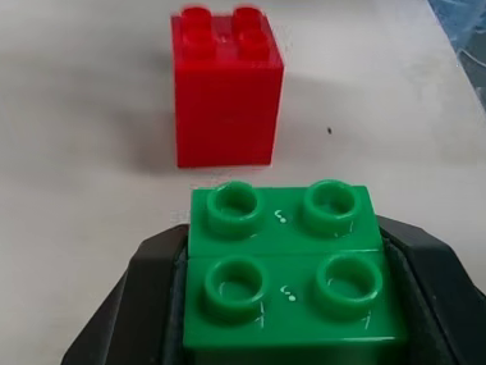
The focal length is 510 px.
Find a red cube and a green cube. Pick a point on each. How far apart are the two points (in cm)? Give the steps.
Red cube: at (225, 81), depth ~ 14.0 cm
Green cube: at (285, 301), depth ~ 7.6 cm
Gap in the image plane ~ 5.1 cm
Depth gap = 14.0 - 7.6 = 6.4 cm
Straight-line distance = sqrt(gap in the image plane**2 + depth gap**2) = sqrt(5.1**2 + 6.4**2) = 8.2 cm
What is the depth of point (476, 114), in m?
0.190
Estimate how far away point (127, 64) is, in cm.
19.5
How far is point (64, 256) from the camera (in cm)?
13.2
